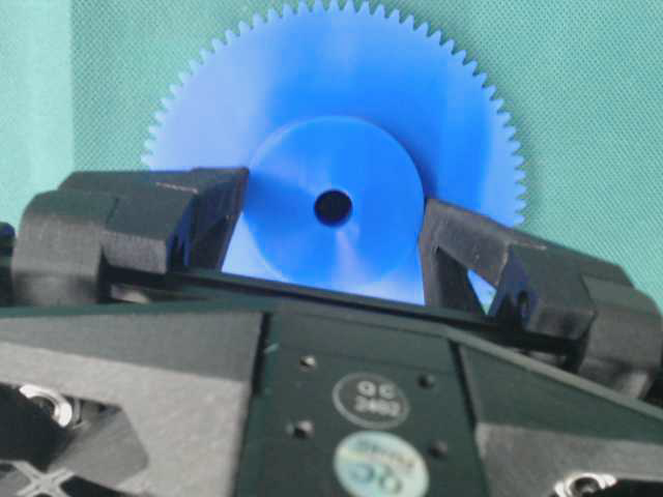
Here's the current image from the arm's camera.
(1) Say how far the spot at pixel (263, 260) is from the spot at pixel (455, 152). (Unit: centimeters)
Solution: ~6.4 centimeters
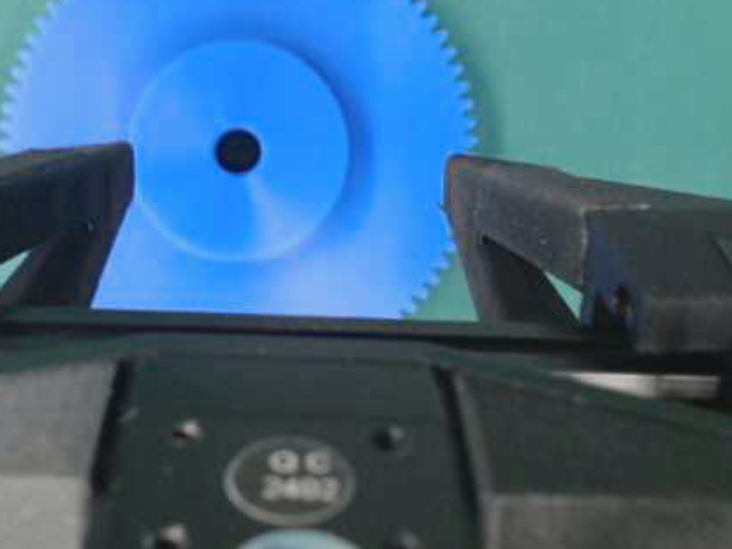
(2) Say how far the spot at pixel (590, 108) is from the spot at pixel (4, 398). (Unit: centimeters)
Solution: ~22.9 centimeters
